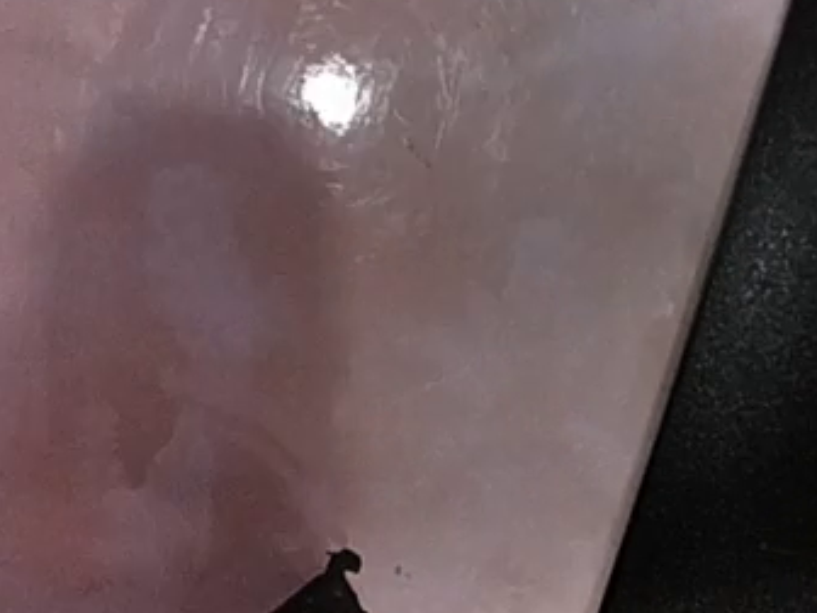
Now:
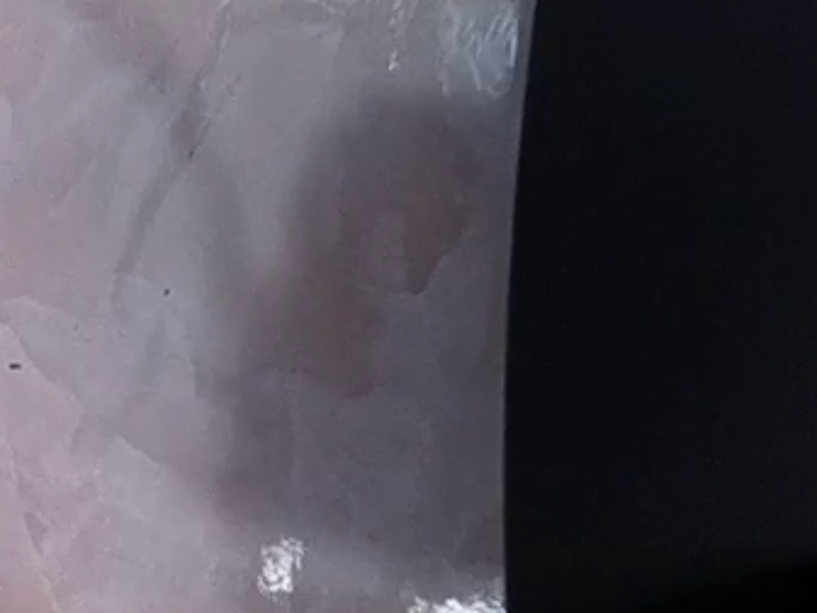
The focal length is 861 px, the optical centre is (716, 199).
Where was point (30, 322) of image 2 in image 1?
out of view
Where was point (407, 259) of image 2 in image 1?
[124, 453]
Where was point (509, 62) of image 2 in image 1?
[216, 235]
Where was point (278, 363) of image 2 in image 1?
[7, 562]
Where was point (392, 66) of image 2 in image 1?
[92, 241]
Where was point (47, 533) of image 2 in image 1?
out of view
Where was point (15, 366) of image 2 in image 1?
out of view
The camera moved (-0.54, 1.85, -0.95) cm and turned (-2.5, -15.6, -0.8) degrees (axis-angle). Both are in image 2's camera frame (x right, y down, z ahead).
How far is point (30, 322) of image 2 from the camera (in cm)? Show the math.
Same point in image 1: out of view, so can't triangulate
Depth by eye ≈ 10.1 cm
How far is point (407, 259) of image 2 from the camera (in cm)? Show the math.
Same point in image 1: (124, 453)
Lens distortion: too large to triangulate
Depth by eye ≈ 11.5 cm
